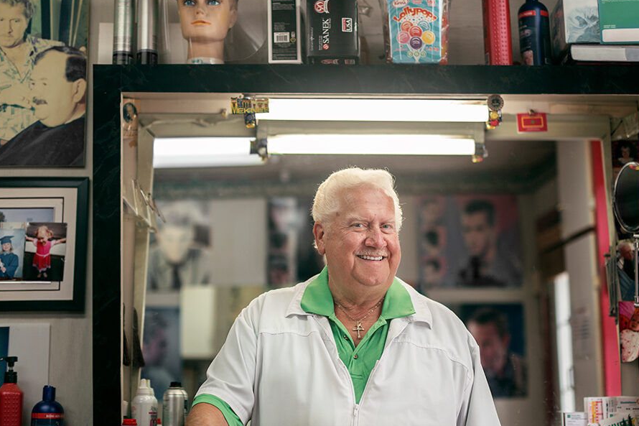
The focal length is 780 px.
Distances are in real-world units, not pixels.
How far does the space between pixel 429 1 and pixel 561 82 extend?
564mm

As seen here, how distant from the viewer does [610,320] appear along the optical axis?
2.93 meters

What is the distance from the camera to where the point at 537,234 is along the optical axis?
3021mm

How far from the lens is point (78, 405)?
311 centimetres

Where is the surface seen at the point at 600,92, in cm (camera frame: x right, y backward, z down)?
(102, -279, -44)

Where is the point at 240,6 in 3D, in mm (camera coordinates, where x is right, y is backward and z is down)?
(-297, -2961, -782)

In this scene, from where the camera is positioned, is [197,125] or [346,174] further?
[197,125]

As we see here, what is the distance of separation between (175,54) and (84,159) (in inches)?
24.6

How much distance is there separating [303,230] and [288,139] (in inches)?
14.2

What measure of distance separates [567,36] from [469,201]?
0.71 m

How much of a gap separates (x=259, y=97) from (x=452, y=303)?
108 centimetres

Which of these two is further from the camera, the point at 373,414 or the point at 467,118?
the point at 467,118

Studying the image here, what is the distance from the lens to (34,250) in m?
3.17

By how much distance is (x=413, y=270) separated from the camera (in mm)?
3004

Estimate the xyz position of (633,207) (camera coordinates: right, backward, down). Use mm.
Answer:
(1165, -2831, -19)

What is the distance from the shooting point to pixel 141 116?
2994 mm

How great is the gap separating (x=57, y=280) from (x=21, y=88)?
81 centimetres

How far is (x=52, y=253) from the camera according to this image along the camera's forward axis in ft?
10.4

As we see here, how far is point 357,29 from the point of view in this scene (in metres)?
2.86

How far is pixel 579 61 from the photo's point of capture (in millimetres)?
2788
